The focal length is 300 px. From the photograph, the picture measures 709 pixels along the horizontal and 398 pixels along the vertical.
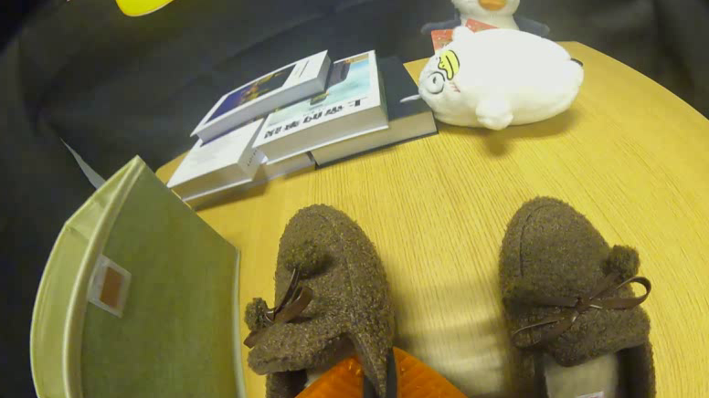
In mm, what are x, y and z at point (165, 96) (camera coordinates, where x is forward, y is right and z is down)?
(624, -490, -322)

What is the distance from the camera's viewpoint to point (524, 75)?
0.248 metres

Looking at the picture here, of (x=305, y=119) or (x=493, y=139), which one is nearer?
(x=493, y=139)

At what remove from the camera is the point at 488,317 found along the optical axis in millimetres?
180

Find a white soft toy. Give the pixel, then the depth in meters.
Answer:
[506, 78], 0.256 meters

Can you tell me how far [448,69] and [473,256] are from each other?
0.235m

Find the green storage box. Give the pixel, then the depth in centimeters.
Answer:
(153, 325), 16.3 centimeters

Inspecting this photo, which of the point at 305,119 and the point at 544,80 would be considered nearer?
the point at 544,80

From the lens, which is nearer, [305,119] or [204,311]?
[204,311]

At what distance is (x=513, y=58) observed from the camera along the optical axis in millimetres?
252

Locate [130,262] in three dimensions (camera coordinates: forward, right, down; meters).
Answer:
(0.170, -0.166, 0.045)

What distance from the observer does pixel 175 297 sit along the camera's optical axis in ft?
0.658

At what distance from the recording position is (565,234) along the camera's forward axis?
137 millimetres

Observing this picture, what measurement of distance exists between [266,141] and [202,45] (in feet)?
1.553

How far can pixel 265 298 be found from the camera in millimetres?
267

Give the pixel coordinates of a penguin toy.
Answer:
(488, 2)

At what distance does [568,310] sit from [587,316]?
0.035 feet

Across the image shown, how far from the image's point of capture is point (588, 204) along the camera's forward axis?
0.207m

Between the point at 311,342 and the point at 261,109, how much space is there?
387mm

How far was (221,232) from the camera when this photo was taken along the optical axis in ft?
1.208

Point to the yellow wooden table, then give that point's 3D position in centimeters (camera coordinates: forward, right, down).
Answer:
[611,171], at (21.9, 25.5, -4.4)
